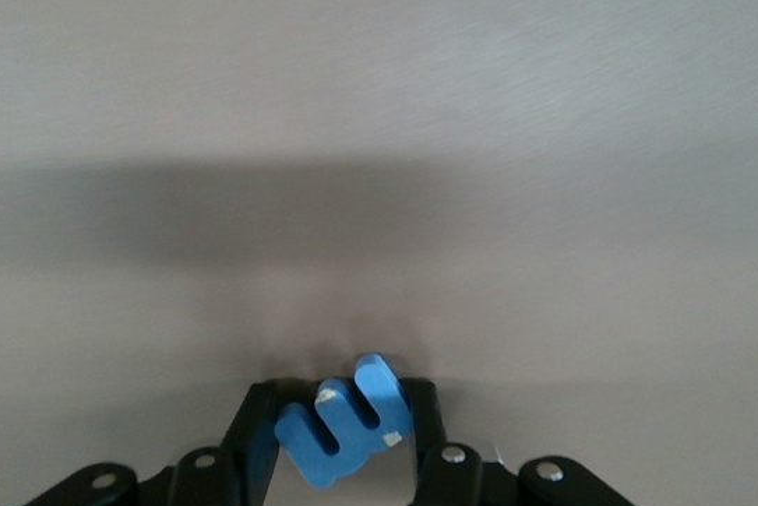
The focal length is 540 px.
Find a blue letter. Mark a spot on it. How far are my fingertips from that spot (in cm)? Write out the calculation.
Where the fingertips would meet: at (341, 411), depth ≈ 16.4 cm
Blue letter: at (344, 418), depth ≈ 14.4 cm
Forward = object depth - fingertip depth = 14.4 - 16.4 = -2.0 cm
Right of the fingertips ≈ 0.2 cm
Down from the fingertips ≈ -0.5 cm
Distance = sqrt(forward^2 + right^2 + down^2) = sqrt((-2.0)^2 + 0.2^2 + (-0.5)^2) = 2.1 cm
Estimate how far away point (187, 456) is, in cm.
11.7
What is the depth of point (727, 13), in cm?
14.0
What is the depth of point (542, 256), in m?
0.149
